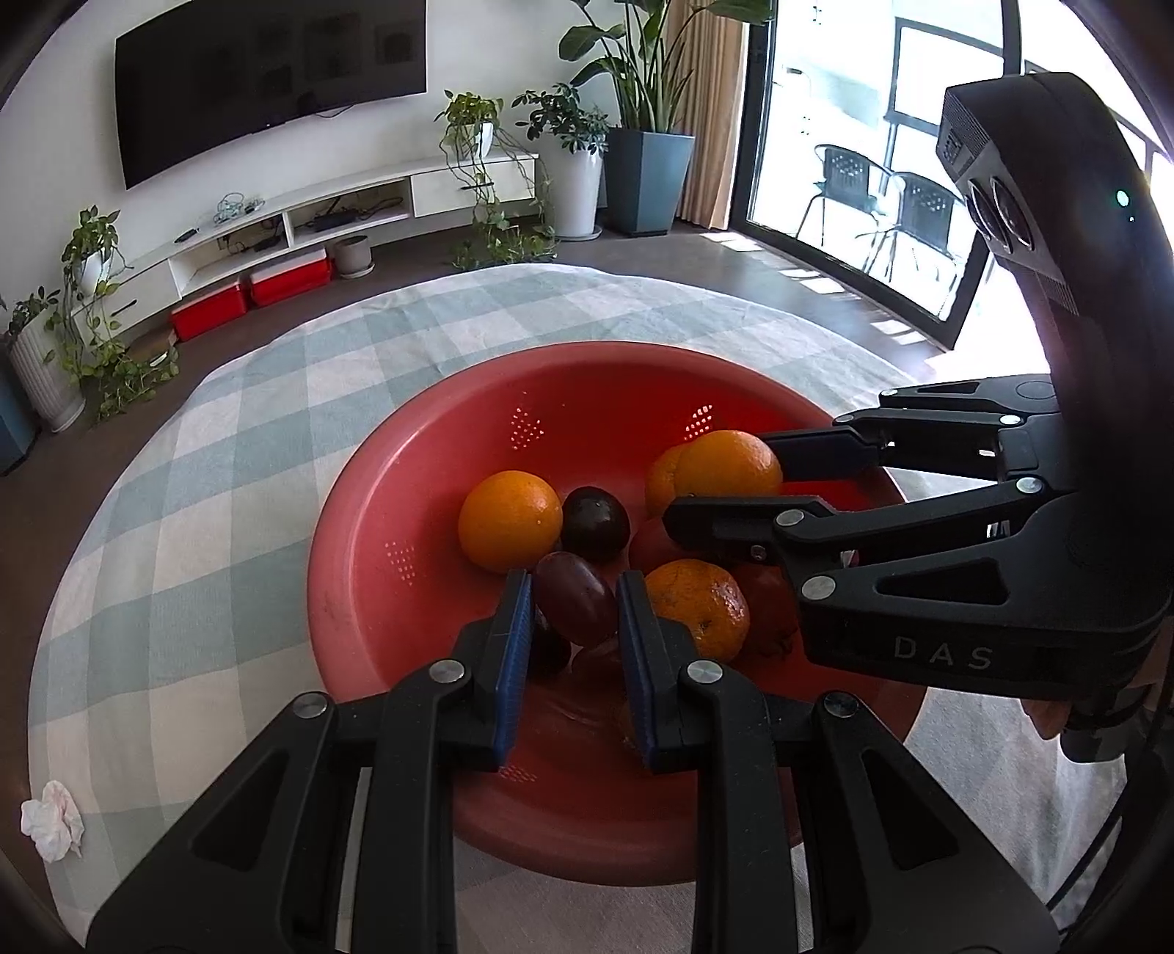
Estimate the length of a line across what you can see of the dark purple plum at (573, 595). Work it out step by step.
Real size ≈ 2.8 cm
Edge pixels: (552, 553), (598, 645)
Size in the image = √((598 - 552)² + (645 - 553)²) = 103 px
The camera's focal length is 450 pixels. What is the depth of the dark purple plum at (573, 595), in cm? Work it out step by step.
Depth = focal length × real size / size in the image = 450 × 2.8 / 103 = 12.2 cm
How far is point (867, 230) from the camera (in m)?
1.739
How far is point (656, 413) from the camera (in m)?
0.199
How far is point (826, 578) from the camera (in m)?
0.077
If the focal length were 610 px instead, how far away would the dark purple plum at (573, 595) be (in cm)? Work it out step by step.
Depth = focal length × real size / size in the image = 610 × 2.8 / 103 = 16.6 cm
